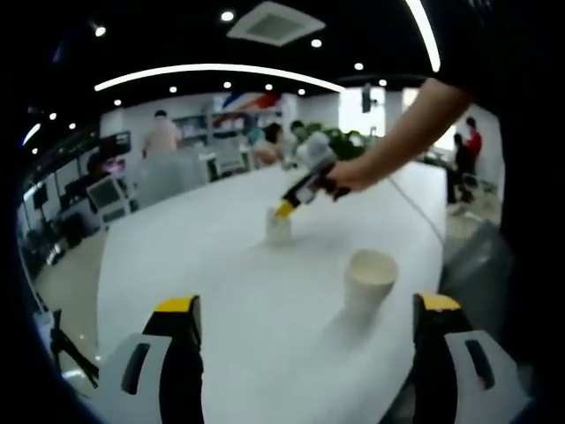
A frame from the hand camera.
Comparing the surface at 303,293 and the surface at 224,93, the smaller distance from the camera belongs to the surface at 303,293.
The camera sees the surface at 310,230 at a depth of 53.2cm.
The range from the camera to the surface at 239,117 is 480.4cm.
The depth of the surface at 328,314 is 28.2cm.
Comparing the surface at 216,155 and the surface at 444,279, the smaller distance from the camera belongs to the surface at 444,279.
